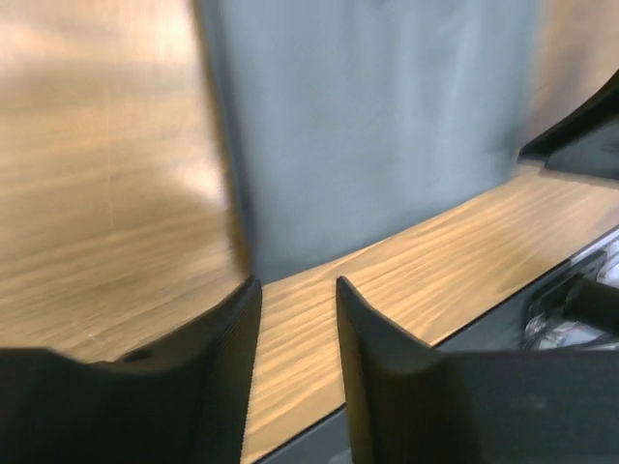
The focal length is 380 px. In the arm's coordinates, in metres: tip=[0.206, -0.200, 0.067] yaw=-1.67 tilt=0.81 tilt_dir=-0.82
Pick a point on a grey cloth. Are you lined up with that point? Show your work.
Grey cloth: pixel (372, 113)
Going straight down, the gripper lands at: (243, 250)
Gap right in the picture ~ 0.080 m
Gap up in the picture ~ 0.065 m
Picture right, in the arm's axes = (cos(yaw), sin(yaw)) = (cos(-1.67), sin(-1.67)) = (-0.099, -0.995)
Picture up, in the arm's axes = (-sin(yaw), cos(yaw)) = (0.995, -0.099)
Move = gap right * picture right + gap up * picture up = 0.080 * (-0.099, -0.995) + 0.065 * (0.995, -0.099) = (0.057, -0.086) m
New position = tip + move = (0.206, -0.200) + (0.057, -0.086) = (0.263, -0.286) m
Distance to move = sqrt(0.057**2 + (-0.086)**2) = 0.103 m
Lined up (within 0.02 m)? 0.103 >= 0.02, so no
